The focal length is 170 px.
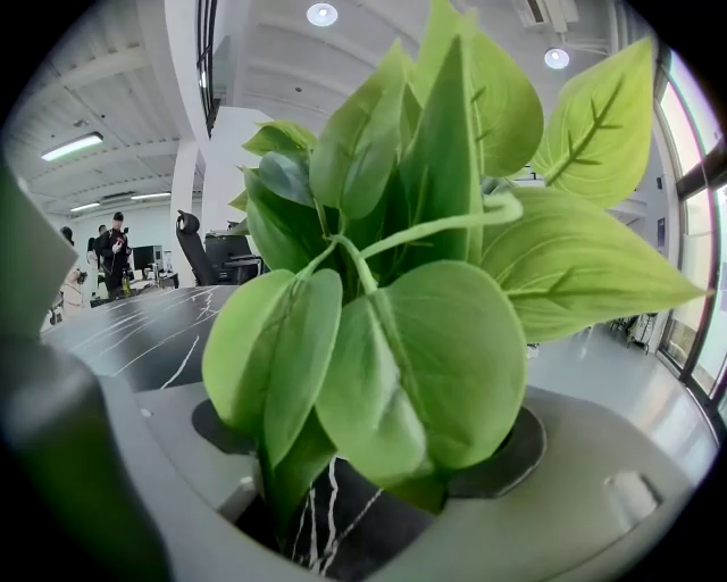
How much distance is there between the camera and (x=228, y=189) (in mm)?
2356

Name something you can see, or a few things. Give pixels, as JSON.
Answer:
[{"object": "potted plant", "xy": [420, 341]}]

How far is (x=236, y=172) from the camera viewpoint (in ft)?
7.704

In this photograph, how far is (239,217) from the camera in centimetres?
257.1

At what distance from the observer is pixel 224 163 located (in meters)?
2.169

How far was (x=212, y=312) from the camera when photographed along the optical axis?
1.007ft

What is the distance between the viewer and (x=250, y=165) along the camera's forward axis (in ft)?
8.041

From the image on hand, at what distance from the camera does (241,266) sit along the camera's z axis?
103.2 cm
